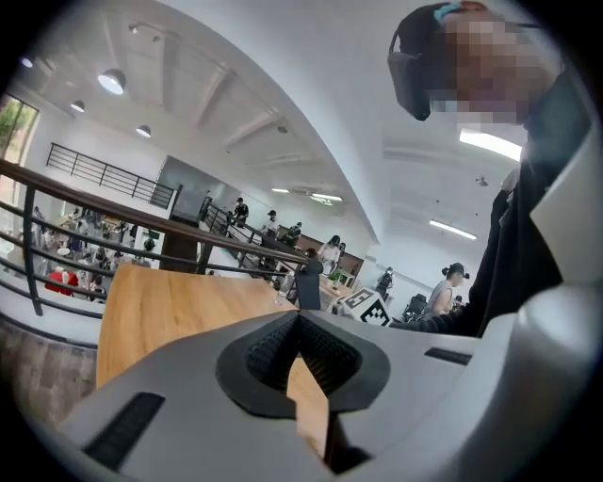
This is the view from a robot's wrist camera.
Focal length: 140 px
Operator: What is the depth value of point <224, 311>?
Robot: roughly 1.8 feet
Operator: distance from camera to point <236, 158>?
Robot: roughly 15.5 feet
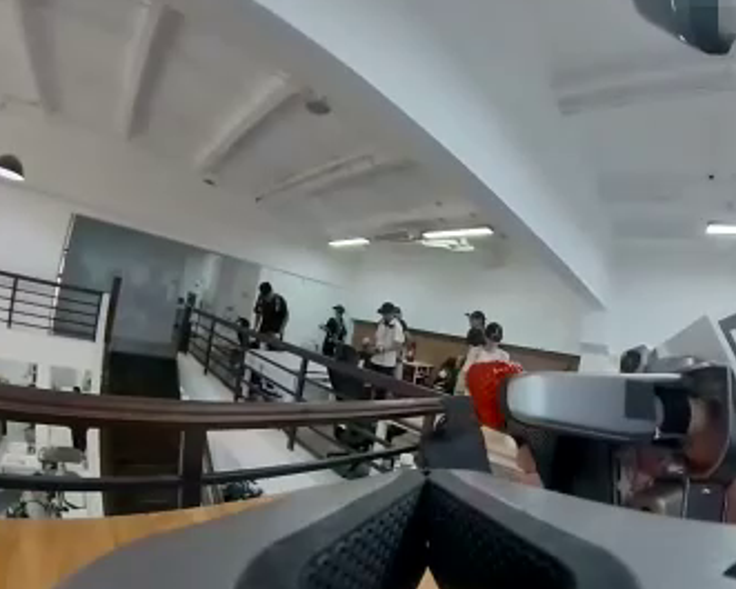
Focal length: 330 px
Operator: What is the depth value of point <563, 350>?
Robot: roughly 12.1 feet
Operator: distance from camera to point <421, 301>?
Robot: roughly 17.2 feet
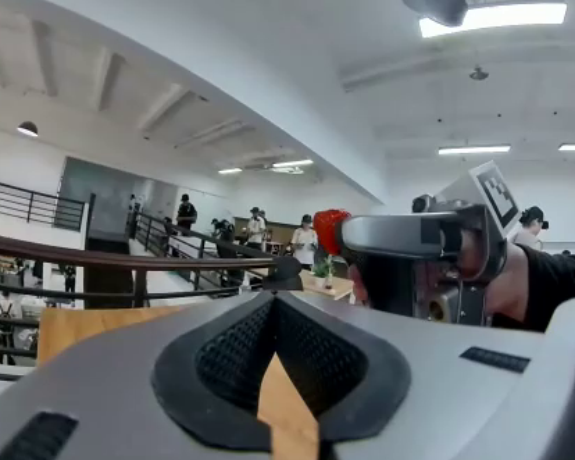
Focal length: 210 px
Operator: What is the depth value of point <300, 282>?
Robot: roughly 5.3 feet
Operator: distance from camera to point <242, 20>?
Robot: roughly 3.4 feet
